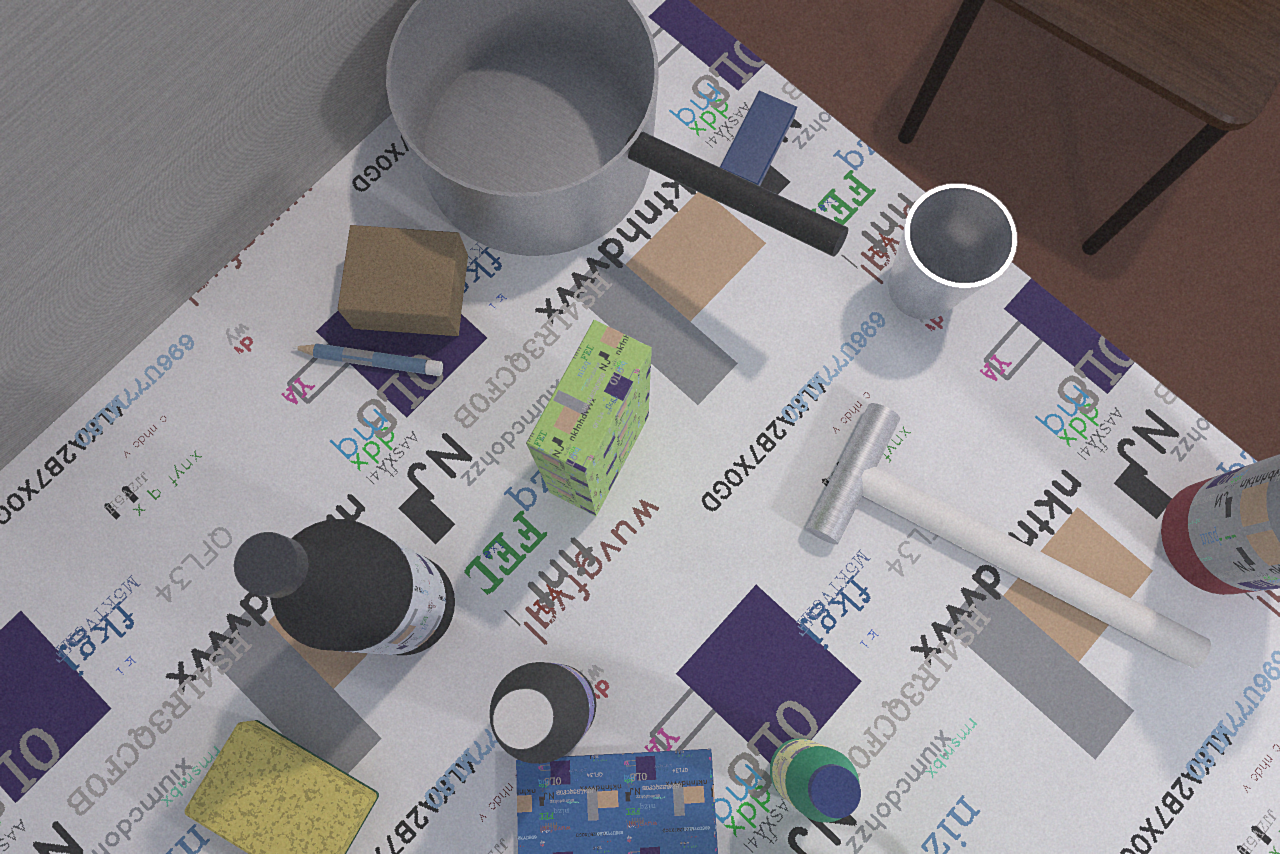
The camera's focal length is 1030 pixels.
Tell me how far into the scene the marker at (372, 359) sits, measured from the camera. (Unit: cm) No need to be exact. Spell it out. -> Eighty-one centimetres.
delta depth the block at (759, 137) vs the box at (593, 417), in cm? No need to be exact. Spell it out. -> Twenty-two centimetres.
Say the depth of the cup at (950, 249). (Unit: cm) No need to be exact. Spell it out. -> Eighty-two centimetres.
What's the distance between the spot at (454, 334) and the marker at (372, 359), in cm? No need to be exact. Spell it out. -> Seven centimetres.
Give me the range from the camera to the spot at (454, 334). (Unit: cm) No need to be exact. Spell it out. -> Eighty-three centimetres.
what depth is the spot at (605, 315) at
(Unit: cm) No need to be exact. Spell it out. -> Eighty-four centimetres.
